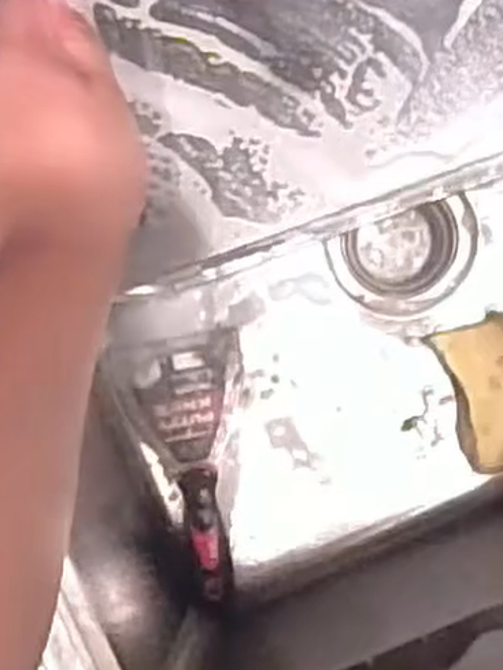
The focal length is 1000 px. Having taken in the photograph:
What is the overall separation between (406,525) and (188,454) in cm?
17.2

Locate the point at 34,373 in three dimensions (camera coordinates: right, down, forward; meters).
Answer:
(-0.082, 0.015, 0.383)

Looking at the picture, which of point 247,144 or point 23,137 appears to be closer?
point 23,137

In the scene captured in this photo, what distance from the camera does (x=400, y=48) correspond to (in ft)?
1.561

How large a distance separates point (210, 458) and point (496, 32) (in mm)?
390

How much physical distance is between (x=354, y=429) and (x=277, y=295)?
0.116m

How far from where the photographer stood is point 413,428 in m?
0.748

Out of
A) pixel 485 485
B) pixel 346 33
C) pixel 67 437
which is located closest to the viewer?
pixel 67 437

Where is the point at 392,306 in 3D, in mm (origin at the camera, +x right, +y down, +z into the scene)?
(107, -22, 759)

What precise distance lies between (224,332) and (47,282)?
14.02 inches

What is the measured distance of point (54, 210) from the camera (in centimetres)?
41.3

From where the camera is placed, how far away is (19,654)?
32.7 cm

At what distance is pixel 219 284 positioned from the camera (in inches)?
29.52

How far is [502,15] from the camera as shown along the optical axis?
0.471 metres

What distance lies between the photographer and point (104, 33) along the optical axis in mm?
481

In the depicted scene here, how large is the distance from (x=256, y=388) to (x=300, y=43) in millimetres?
329

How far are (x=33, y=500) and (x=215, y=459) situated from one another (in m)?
0.394

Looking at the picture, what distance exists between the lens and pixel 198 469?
0.744 metres

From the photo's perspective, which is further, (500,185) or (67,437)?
(500,185)

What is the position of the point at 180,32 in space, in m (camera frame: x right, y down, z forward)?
(-0.034, -0.144, 0.483)

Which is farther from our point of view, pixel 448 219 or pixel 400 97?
pixel 448 219

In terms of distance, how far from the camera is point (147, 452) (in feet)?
2.447

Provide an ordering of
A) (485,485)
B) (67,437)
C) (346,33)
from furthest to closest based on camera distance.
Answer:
(485,485)
(346,33)
(67,437)
